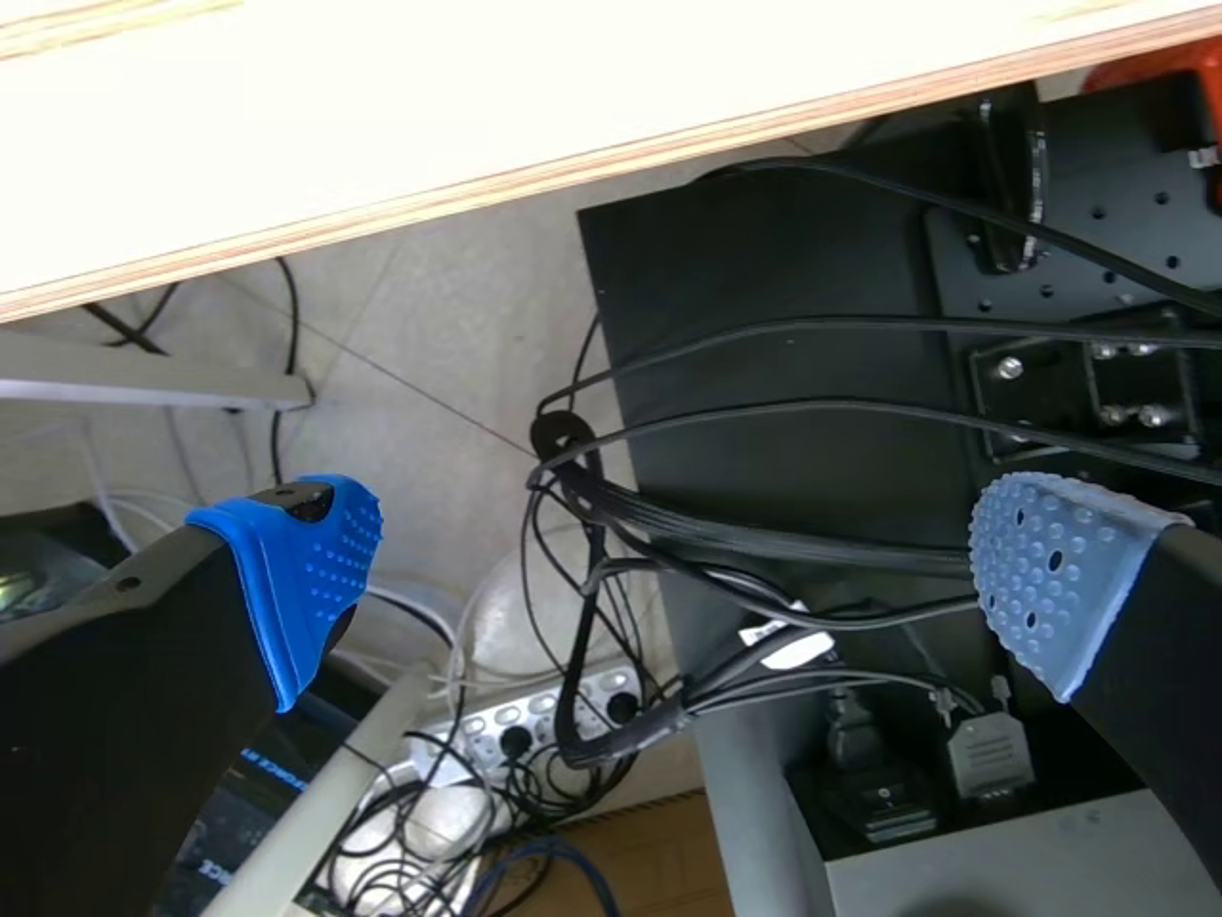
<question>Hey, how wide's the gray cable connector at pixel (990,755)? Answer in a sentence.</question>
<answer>Width-wise, the gray cable connector at pixel (990,755) comes in at 0.035 m.</answer>
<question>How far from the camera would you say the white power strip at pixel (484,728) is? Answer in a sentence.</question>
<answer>Measured from the camera, the white power strip at pixel (484,728) is 0.885 m away.</answer>
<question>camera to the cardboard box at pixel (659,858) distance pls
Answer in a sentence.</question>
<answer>From the lens, the cardboard box at pixel (659,858) is about 0.834 m away.</answer>
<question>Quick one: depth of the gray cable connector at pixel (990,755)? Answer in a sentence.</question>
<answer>The gray cable connector at pixel (990,755) lies at roughly 0.321 m from the camera.</answer>
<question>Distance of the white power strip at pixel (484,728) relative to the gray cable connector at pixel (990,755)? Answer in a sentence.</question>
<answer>The 3D distance between the gray cable connector at pixel (990,755) and the white power strip at pixel (484,728) comes to 0.671 m.</answer>
